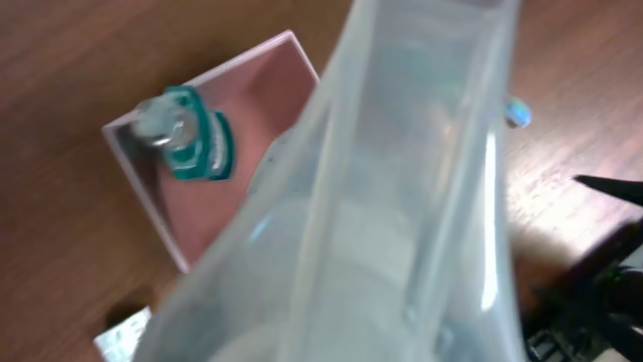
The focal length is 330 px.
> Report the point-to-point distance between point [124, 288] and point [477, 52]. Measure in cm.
51.5
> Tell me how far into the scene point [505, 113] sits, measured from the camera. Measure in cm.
40.8
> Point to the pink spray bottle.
not visible
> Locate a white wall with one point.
white wall not visible
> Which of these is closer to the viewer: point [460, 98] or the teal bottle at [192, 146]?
teal bottle at [192, 146]
